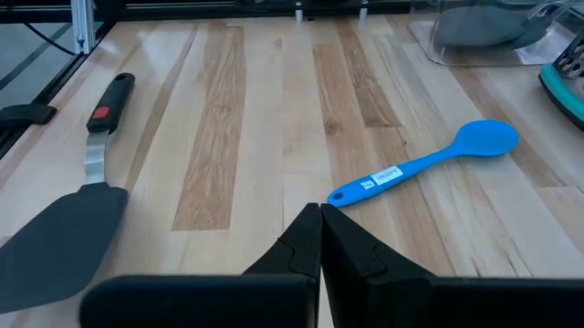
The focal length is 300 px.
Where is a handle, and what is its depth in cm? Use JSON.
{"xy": [104, 119], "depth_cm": 28.3}
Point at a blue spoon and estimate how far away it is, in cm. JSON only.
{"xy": [487, 138], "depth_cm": 28.2}
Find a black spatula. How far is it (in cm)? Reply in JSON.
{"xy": [51, 255], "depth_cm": 18.9}
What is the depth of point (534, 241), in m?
0.224
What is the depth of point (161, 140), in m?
0.301
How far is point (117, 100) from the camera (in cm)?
31.0
